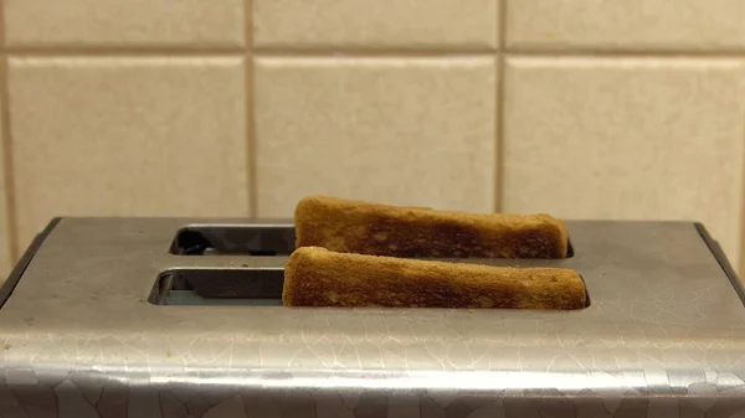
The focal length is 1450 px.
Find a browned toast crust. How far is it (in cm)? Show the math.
Location: (424, 284)
Opposite edges: (284, 277), (585, 292)
Size in pixels = √((585 − 284)² + (292 − 277)²) = 301 px
Actual size ≈ 9.8 cm
Distance = focal length × actual size / size in pixels = 1450 × 9.8 / 301 = 47.2 cm
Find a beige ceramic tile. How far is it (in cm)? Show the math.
Location: (375, 130)
Opposite edges: (256, 128), (494, 135)
Size in pixels = √((494 − 256)² + (135 − 128)²) = 238 px
Actual size ≈ 10.2 cm
Distance = focal length × actual size / size in pixels = 1450 × 10.2 / 238 = 62.1 cm
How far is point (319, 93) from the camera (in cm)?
61.3
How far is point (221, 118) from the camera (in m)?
0.62
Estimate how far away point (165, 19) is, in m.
0.61
